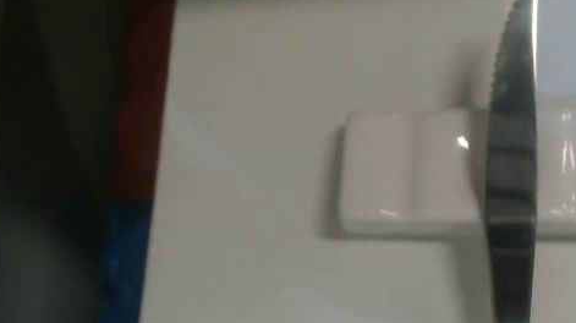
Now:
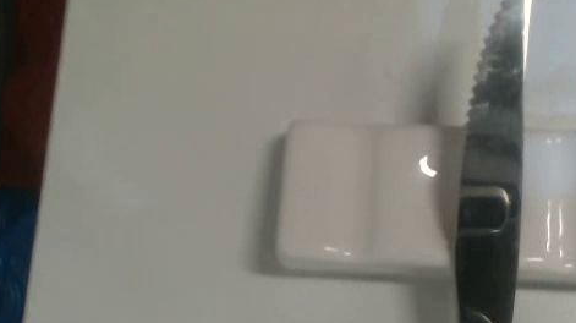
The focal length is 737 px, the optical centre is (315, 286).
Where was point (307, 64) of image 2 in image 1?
[362, 67]
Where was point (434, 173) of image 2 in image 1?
[466, 146]
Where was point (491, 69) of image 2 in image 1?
[506, 57]
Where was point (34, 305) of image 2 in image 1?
[150, 270]
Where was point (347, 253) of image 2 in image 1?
[396, 214]
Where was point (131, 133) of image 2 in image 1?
[223, 132]
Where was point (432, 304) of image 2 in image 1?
[470, 257]
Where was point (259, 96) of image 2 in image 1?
[324, 95]
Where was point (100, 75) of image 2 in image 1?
[198, 87]
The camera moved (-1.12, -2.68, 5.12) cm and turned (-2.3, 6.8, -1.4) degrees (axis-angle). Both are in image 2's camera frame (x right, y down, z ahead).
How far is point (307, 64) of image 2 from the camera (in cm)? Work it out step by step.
In image 1: (362, 67)
Lens distortion: small
With the camera's turn undone = (362, 67) rotated by (2.3, -6.8, 1.4) degrees = (280, 35)
Parallax in y = 35 - 64 = -29 px
Pixels from centre = 35 - 286 = -251 px
Depth = (focal length * move down - pixels from centre * move ahead) / parallax = (737 * (-2.68) - (-251) * 5.12) / (-29) = (-1975.16 - (-1285.12)) / (-29) = -690.04 / (-29) = 23.8 cm
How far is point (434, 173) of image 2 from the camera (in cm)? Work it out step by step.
In image 1: (466, 146)
Lens distortion: small
With the camera's turn undone = (466, 146) rotated by (2.3, -6.8, 1.4) degrees = (381, 120)
Parallax in x = 381 - 434 = -53 px
Pixels from centre = 381 - 315 = 66 px
Depth = (focal length * move right - pixels from centre * move ahead) / parallax = (737 * (-1.12) - 66 * 5.12) / (-53) = (-825.44 - 337.92) / (-53) = -1163.36 / (-53) = 22.0 cm
